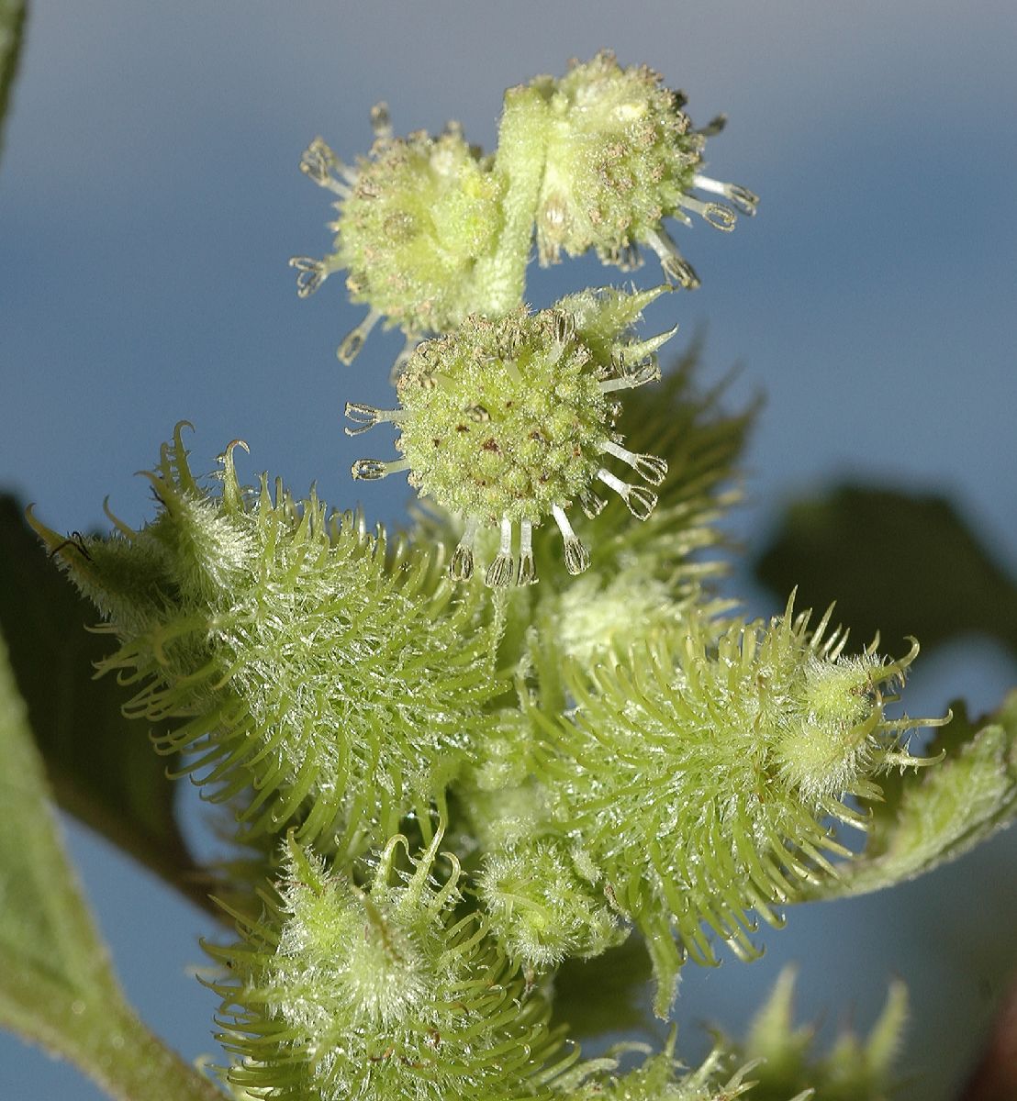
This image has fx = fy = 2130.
Query: Guess how far the green stem @ (517, 199) is from the lens. Answer in a sentence.
Result: I'd say 6.9 cm.
Query: How wide is the spiny bur @ (720, 775), for grasping purposes? Tell me briefly.
Result: 0.9 cm or so.
Query: how long the green spiny bur @ (292, 654) in real life
Answer in a sentence.
Result: I'd guess 1.5 cm.
